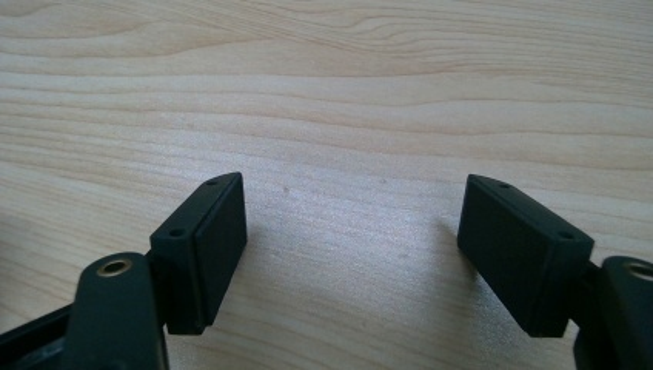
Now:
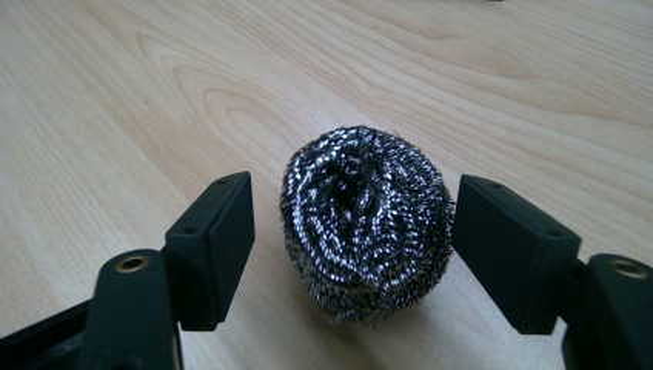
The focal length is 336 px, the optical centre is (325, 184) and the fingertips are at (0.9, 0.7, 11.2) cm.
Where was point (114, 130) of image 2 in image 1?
out of view
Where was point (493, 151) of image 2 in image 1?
[89, 125]
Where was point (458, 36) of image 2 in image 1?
[55, 3]
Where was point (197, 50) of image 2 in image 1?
out of view
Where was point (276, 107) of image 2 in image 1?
out of view
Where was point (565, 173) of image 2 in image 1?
[172, 118]
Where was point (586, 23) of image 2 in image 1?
out of view
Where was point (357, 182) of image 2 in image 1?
out of view
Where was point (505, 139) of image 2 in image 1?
[105, 105]
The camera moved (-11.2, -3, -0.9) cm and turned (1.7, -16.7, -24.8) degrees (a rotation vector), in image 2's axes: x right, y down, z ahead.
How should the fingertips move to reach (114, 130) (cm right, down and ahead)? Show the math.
Match in image 1: out of view, so can't triangulate
Depth ~ 17.3 cm
Right of the camera = (x - centre x) * depth / focal length = (114 - 325) * 17.3 / 336 = -10.9 cm
Down from the camera = (y - centre y) * depth / focal length = (130 - 184) * 17.3 / 336 = -2.8 cm
From the fingertips = (right, down, depth) - fingertips = (-10.9, -2.8, 17.3) - (0.9, 0.7, 11.2) = (-11.8, -3.5, 6.1) cm
Would closing now pinch that exact spot? no
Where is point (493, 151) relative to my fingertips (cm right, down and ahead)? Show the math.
Match in image 1: (89, 125)
Lens distortion: small
Without the rotation = (89, 125) rotated by (-1.7, 16.7, 24.8) degrees = (248, 80)
Disparity in x = 248 - 493 = -245 px
Pixels from centre = 248 - 325 = -77 px
Depth = (focal length * move right - pixels from centre * move ahead) / disparity = (336 * (-11.2) - (-77) * (-0.9)) / (-245) = (-3763.2 - 69.3) / (-245) = -3832.5 / (-245) = 15.6 cm
Right of the camera = (x - centre x) * depth / focal length = (493 - 325) * 15.6 / 336 = 7.8 cm
Down from the camera = (y - centre y) * depth / focal length = (151 - 184) * 15.6 / 336 = -1.5 cm
From the fingertips = (right, down, depth) - fingertips = (7.8, -1.5, 15.6) - (0.9, 0.7, 11.2) = (6.9, -2.2, 4.4) cm
Would closing now pinch that exact spot? no
